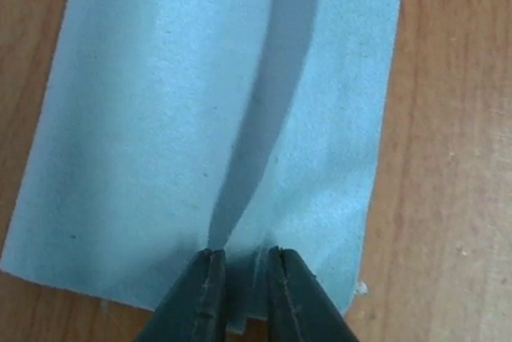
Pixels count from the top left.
Question: Relative move from jaws to the light blue cloth @ (214, 106)? I need it in centimeters. Answer in JSON. Positive means right and up and forward.
Answer: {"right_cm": -0.7, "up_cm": 2.8, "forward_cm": 2.1}

